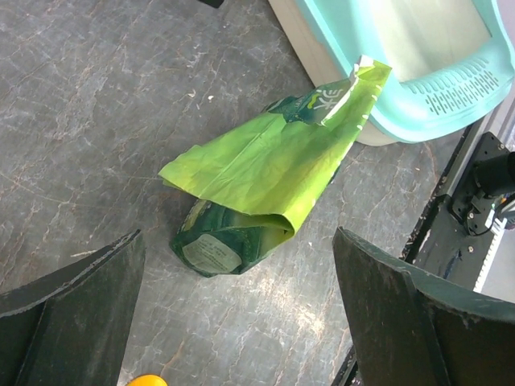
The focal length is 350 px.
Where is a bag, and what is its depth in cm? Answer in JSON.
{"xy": [258, 173], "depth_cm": 26.2}
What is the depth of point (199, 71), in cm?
46.4
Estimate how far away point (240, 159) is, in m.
0.273
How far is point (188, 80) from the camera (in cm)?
45.6
